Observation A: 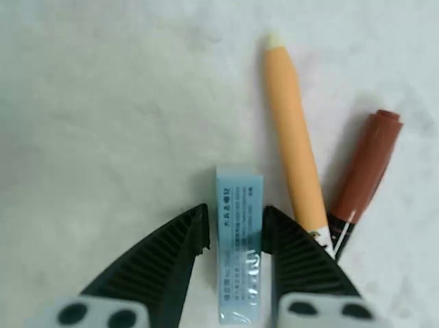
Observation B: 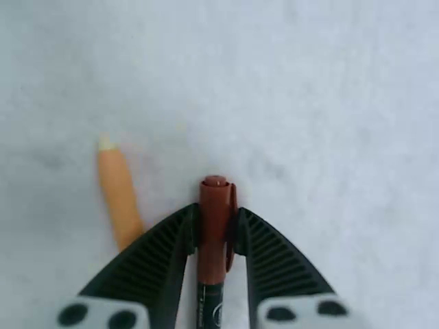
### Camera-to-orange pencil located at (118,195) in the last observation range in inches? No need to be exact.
5

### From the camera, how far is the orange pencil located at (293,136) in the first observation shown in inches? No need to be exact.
5

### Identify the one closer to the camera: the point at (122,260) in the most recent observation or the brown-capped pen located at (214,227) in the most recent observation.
point at (122,260) in the most recent observation

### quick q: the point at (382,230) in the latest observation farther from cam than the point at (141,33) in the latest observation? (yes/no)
Yes

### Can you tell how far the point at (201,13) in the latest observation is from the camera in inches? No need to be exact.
5

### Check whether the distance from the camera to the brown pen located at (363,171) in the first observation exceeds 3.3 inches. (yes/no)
Yes

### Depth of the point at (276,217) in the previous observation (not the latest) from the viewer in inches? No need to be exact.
5

